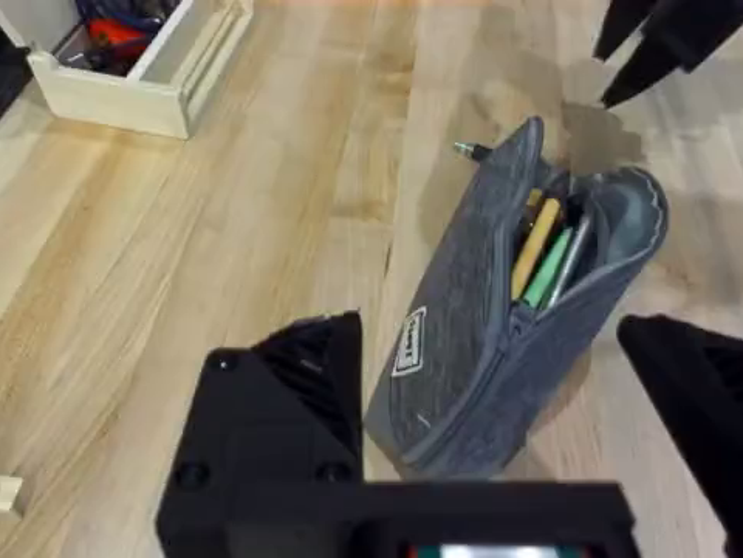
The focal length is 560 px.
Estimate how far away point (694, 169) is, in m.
0.46
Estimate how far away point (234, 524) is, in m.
0.09
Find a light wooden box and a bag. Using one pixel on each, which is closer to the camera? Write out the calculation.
Light wooden box: at (149, 101), depth ≈ 41.5 cm
Bag: at (486, 351), depth ≈ 25.2 cm
Compare the depths: 25.2 < 41.5
Closer: bag
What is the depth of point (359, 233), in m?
0.40
